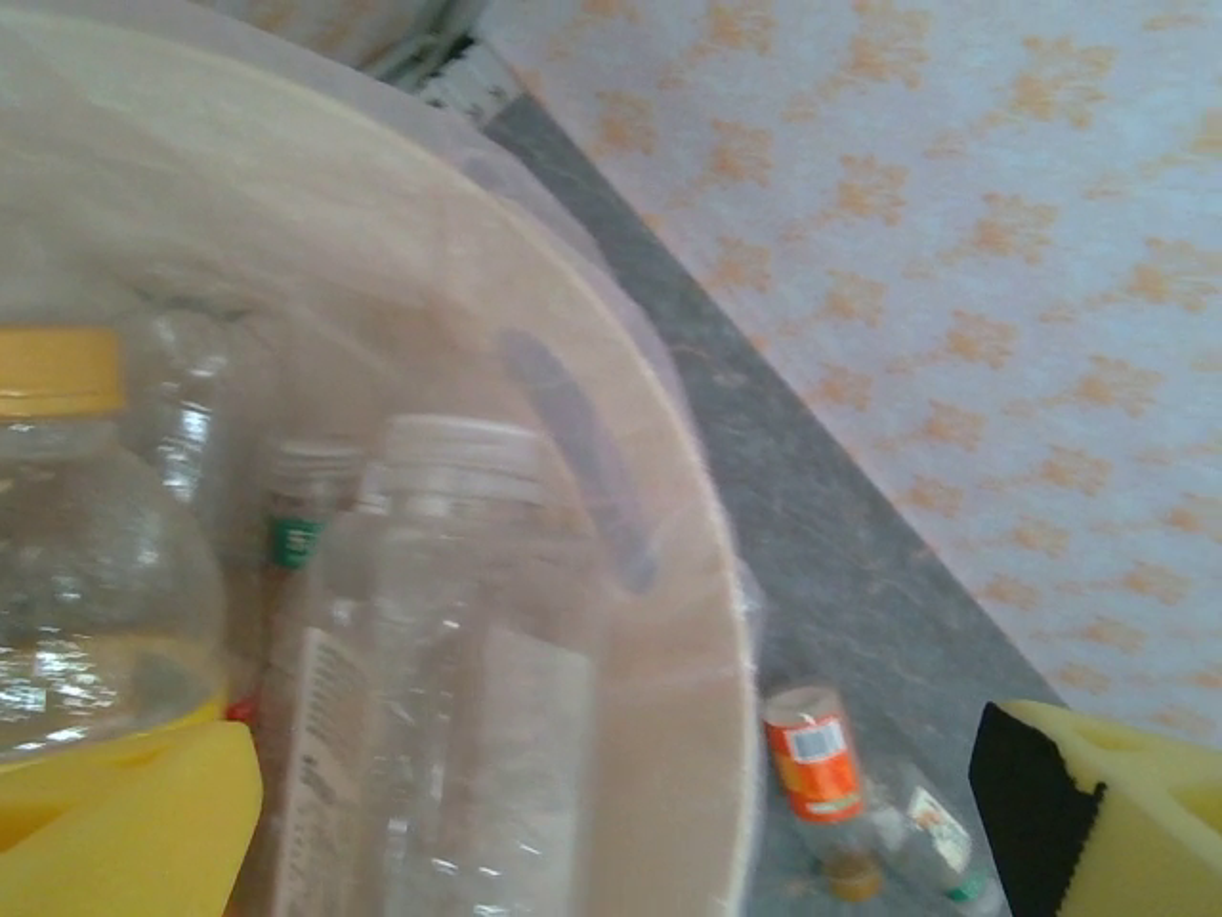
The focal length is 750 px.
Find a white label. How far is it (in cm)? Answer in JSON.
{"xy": [951, 841], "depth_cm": 58.3}
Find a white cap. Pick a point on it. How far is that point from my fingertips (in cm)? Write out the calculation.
Where the fingertips would meet: at (611, 738), depth ≈ 9.4 cm
White cap: at (461, 457), depth ≈ 24.2 cm
Forward = object depth − fingertip depth = 24.2 − 9.4 = 14.8 cm
Right of the fingertips ≈ -4.6 cm
Down from the fingertips ≈ -3.6 cm
Distance = √(forward² + right² + down²) = √(14.8² + (-4.6)² + (-3.6)²) = 15.9 cm
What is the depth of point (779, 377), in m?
0.66
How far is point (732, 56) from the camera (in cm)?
49.0
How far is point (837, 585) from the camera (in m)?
0.65
